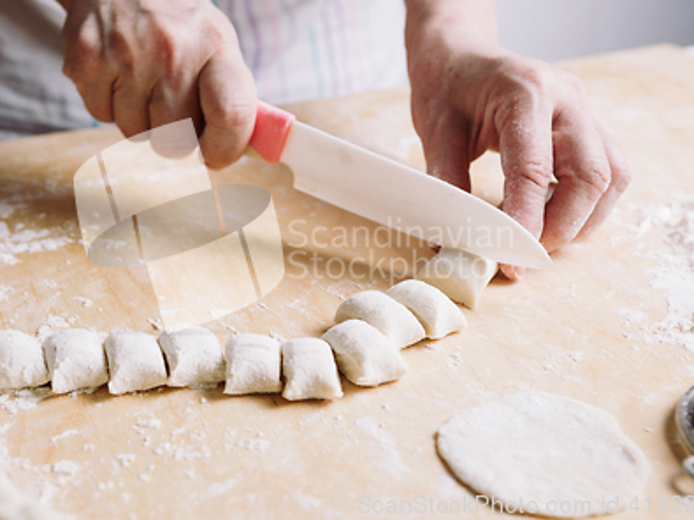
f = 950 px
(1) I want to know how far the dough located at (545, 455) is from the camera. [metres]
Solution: Roughly 0.368 metres.
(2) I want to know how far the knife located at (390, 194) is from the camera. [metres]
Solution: Roughly 0.476 metres.
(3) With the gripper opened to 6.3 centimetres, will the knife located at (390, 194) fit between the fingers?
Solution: Yep.
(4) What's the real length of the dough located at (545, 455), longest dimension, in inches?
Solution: Roughly 3.3 inches.
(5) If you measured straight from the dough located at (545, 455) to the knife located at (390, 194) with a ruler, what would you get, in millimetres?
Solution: Roughly 158 millimetres.
